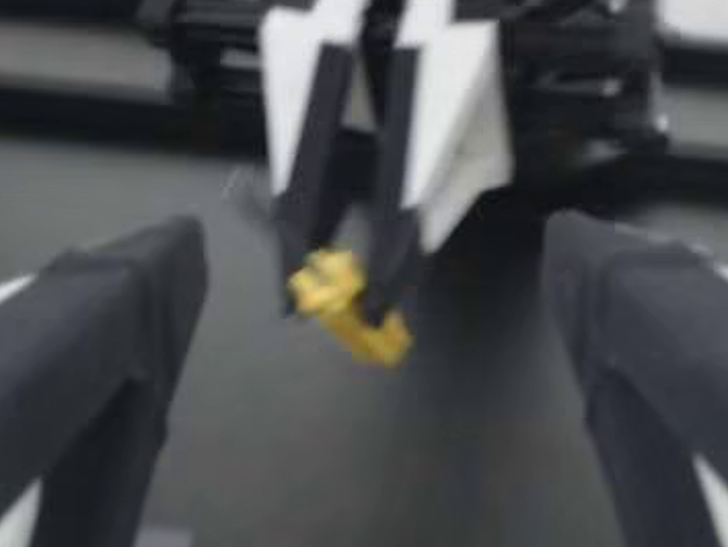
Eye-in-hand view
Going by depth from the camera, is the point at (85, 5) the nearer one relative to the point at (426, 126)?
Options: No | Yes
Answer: No
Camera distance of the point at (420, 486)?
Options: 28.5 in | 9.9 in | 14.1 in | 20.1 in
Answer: 20.1 in
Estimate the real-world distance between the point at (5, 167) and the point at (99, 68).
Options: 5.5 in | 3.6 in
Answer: 5.5 in
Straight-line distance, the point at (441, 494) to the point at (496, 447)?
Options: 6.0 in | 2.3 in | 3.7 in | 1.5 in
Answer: 1.5 in
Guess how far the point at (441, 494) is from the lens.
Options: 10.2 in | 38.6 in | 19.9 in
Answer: 19.9 in
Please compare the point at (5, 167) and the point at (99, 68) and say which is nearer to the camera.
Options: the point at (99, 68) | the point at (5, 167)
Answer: the point at (5, 167)
